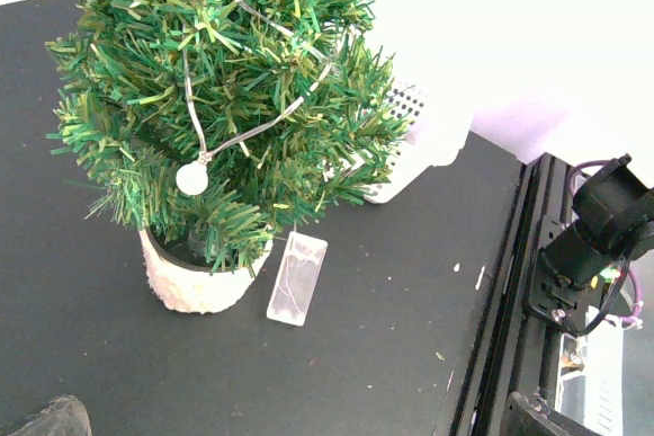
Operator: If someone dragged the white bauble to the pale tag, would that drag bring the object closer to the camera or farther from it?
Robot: farther
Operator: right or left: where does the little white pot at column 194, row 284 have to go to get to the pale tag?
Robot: right
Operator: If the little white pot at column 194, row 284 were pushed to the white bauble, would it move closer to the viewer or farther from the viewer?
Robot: closer
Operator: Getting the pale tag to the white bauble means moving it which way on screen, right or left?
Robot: left
